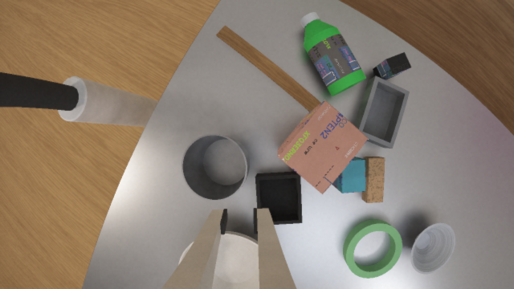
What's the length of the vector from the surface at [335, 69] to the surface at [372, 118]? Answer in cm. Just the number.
11
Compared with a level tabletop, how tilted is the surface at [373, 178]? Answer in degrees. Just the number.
1
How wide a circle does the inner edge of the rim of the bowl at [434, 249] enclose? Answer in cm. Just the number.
9
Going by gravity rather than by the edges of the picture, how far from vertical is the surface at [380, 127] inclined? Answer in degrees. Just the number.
90
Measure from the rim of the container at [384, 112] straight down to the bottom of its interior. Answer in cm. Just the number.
3
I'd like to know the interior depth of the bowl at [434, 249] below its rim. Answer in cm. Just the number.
4
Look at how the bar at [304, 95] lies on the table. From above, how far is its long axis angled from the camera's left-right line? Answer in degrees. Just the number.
41
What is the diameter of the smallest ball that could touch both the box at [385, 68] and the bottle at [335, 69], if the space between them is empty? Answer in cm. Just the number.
3
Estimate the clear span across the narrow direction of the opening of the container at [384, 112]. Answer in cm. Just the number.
5
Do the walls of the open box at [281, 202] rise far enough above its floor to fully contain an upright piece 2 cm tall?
Yep
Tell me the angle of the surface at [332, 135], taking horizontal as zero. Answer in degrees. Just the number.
0
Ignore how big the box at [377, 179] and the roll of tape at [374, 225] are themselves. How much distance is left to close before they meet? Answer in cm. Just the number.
4
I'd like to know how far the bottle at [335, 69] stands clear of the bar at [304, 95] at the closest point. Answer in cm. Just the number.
2
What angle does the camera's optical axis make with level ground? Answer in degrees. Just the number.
85
